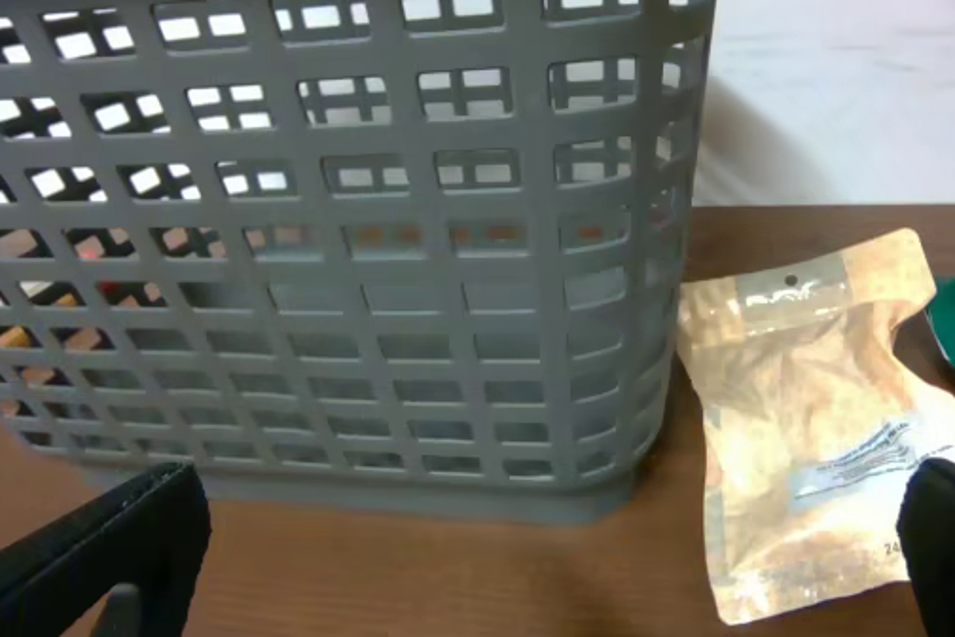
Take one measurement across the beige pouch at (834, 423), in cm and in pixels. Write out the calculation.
True size ≈ 11.0 cm
Edges: (708, 455), (951, 394)
Apparent size = √((951 − 708)² + (455 − 394)²) = 251 px
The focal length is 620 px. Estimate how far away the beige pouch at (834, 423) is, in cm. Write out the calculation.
Depth = focal length × true size / apparent size = 620 × 11.0 / 251 = 27.2 cm
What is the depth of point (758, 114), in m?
0.560
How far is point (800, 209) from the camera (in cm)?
59.0
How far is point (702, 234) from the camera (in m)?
0.559
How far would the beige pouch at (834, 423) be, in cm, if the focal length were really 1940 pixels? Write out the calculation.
Depth = focal length × true size / apparent size = 1940 × 11.0 / 251 = 85.0 cm
